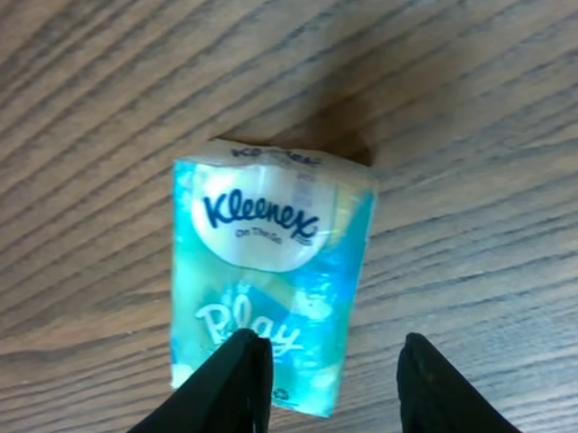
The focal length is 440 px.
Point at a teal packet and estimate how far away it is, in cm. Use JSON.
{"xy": [272, 204], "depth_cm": 10.8}
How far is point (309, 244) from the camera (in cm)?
11.0
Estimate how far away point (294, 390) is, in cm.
12.4
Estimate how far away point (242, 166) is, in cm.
10.8
